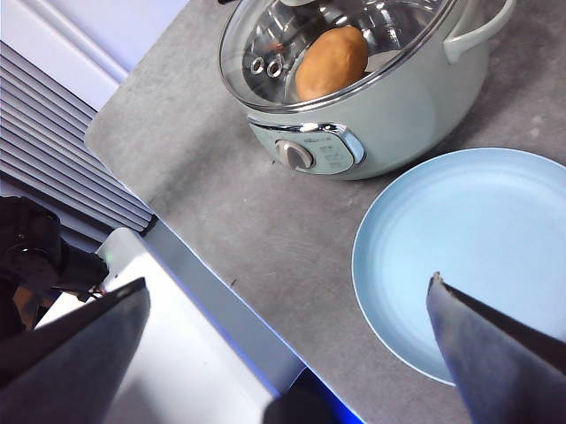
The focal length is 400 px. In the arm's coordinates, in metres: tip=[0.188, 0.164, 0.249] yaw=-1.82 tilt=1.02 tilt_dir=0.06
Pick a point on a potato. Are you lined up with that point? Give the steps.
Potato: pixel (331, 62)
Where the gripper would land if lowered vertically: (418, 394)
Error right in the picture: about -0.016 m
Error up in the picture: about 0.278 m
Picture right, in the arm's axes = (cos(yaw), sin(yaw)) = (cos(-1.82), sin(-1.82)) = (-0.247, -0.969)
Picture up, in the arm's axes = (-sin(yaw), cos(yaw)) = (0.969, -0.247)
Move = error right * picture right + error up * picture up = -0.016 * (-0.247, -0.969) + 0.278 * (0.969, -0.247) = (0.273, -0.053) m
Target = tip + move = (0.188, 0.164) + (0.273, -0.053) = (0.461, 0.111) m
Length of the move = sqrt(0.273^2 + (-0.053)^2) = 0.278 m
Lined up (within 0.02 m)? 0.278 >= 0.02, so no
